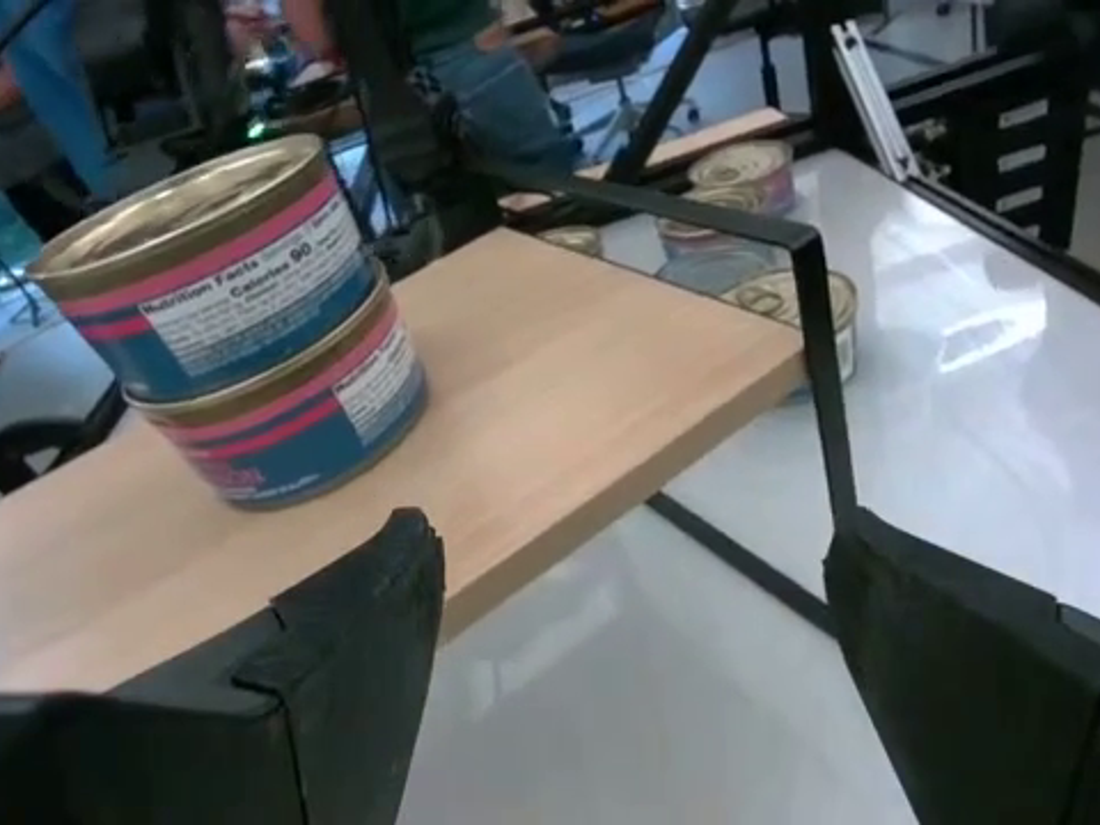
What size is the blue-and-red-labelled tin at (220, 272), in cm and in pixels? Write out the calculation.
True size ≈ 7.6 cm
Edges: (81, 331), (352, 218)
Size in the image = √((352 - 81)² + (331 - 218)²) = 294 px
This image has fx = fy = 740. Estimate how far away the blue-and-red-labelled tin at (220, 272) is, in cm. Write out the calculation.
Distance = focal length × true size / size in the image = 740 × 7.6 / 294 = 19.1 cm
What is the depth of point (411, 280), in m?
0.342
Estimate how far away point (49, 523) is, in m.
0.255
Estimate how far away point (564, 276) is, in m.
0.295
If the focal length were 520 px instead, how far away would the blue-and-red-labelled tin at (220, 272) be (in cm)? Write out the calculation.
Distance = focal length × true size / size in the image = 520 × 7.6 / 294 = 13.4 cm
